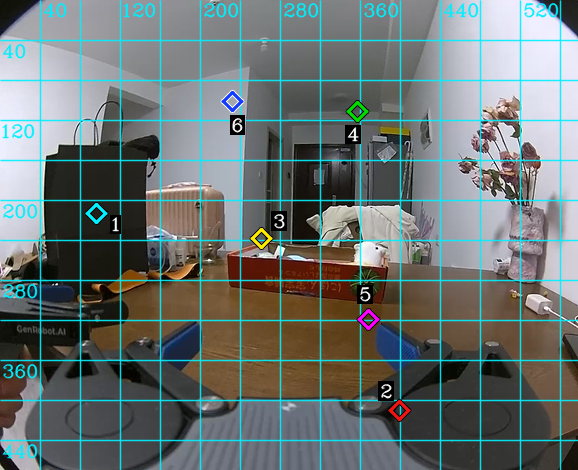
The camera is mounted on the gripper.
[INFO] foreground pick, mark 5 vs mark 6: mark 5
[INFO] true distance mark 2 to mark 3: 386 cm
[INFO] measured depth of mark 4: 419 cm
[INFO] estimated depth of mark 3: 386 cm
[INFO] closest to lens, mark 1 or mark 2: mark 2
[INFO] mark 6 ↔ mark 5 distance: 329 cm
